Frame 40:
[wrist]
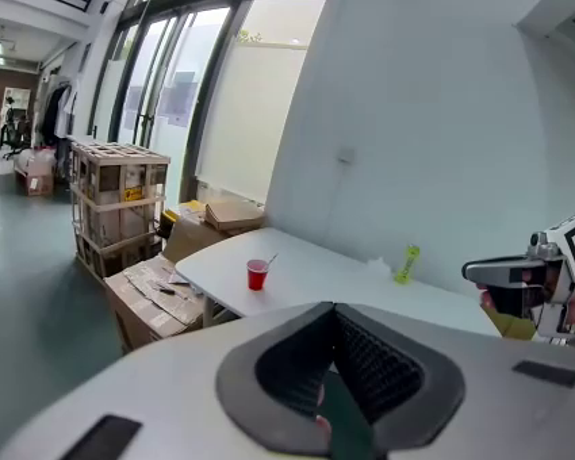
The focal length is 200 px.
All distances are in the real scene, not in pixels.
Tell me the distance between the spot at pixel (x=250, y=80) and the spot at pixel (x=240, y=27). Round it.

The real-world distance between the spot at pixel (x=250, y=80) and the spot at pixel (x=240, y=27) is approximately 0.6 m.

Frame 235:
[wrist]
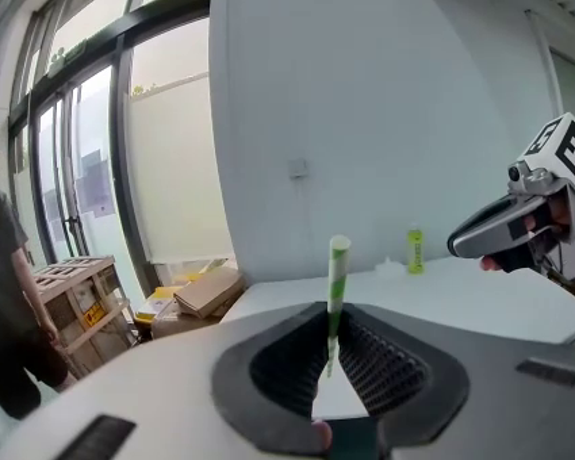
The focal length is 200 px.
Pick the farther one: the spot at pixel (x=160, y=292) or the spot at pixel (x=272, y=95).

Between the spot at pixel (x=160, y=292) and the spot at pixel (x=272, y=95), the greater distance from the camera belongs to the spot at pixel (x=160, y=292).

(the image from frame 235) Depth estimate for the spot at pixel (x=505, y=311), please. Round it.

The image puts the spot at pixel (x=505, y=311) at a depth of 0.4 m.

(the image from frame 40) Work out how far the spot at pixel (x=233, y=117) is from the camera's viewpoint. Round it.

The camera is separated from the spot at pixel (x=233, y=117) by 1.6 m.

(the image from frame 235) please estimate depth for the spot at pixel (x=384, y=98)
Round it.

Measured from the camera, the spot at pixel (x=384, y=98) is 0.8 m away.

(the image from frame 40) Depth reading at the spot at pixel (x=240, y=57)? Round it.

From the lens, the spot at pixel (x=240, y=57) is about 1.4 m away.

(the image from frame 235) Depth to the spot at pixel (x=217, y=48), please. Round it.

Measured from the camera, the spot at pixel (x=217, y=48) is 0.8 m away.

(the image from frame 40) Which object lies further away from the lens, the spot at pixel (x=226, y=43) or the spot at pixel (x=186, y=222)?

Of the spot at pixel (x=226, y=43) and the spot at pixel (x=186, y=222), the camera is farther from the spot at pixel (x=226, y=43).

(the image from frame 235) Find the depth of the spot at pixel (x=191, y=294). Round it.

The distance between the lens and the spot at pixel (x=191, y=294) is 0.8 m.

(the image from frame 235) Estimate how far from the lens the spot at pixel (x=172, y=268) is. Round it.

The spot at pixel (x=172, y=268) sits 1.6 m from the camera.

